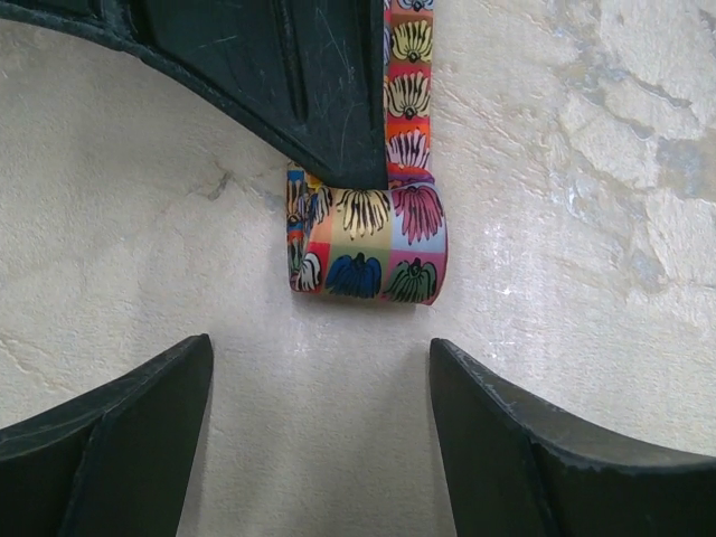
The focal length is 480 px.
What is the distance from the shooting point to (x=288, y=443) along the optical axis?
0.149 metres

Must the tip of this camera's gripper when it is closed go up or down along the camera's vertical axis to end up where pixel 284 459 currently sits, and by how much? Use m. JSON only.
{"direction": "down", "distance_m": 0.034}

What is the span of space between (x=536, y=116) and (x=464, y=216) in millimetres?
50

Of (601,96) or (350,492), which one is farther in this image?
(601,96)

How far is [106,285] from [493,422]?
0.129m

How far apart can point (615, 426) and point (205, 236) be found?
149mm

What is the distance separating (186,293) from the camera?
0.158 m

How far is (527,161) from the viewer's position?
0.179 m

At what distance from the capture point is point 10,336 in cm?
15.0

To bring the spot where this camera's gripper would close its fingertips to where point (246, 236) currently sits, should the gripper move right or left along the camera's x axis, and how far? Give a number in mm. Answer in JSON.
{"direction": "left", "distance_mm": 26}

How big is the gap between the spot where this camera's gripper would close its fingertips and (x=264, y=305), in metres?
0.025

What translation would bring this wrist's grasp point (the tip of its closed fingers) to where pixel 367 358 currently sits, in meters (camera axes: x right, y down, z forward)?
(0.015, 0.004, 0.009)

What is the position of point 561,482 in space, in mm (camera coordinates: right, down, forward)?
(26, 28, 63)

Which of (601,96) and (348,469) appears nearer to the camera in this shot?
(348,469)

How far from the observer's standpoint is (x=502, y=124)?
0.182m

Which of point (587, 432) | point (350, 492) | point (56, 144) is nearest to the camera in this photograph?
point (587, 432)

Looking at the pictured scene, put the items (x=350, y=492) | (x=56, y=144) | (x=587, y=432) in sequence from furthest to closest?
(x=56, y=144)
(x=350, y=492)
(x=587, y=432)

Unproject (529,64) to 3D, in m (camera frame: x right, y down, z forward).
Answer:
(0.067, -0.079, 0.189)

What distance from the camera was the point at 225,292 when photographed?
15.9cm

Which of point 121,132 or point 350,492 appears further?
point 121,132

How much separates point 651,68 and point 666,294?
0.299 ft

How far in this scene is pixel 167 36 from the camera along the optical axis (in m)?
0.113

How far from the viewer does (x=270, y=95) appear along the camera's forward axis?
127 millimetres

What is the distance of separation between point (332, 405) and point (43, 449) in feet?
0.311

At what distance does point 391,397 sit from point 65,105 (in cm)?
15.6

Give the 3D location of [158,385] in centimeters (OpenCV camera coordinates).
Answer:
(-4.4, 2.6, 10.4)

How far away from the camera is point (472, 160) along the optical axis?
0.581ft
